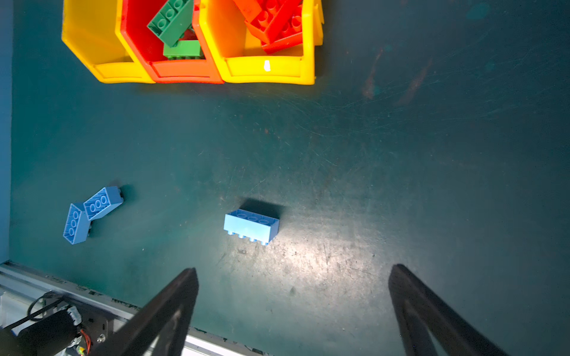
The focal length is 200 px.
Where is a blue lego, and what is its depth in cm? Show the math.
Location: (105, 200)
Edges: (96, 193), (109, 212)
Size in pixels = √((109 - 96)² + (212 - 193)²) = 23 px
Actual size ≈ 4.2 cm
Depth = focal length × actual size / size in pixels = 200 × 4.2 / 23 = 36.5 cm
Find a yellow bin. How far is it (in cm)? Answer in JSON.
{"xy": [92, 17], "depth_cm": 30.0}
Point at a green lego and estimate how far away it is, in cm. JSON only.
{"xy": [169, 25], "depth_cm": 25.7}
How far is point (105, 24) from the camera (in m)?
0.316
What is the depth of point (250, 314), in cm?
27.8
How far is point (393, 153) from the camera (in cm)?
22.4
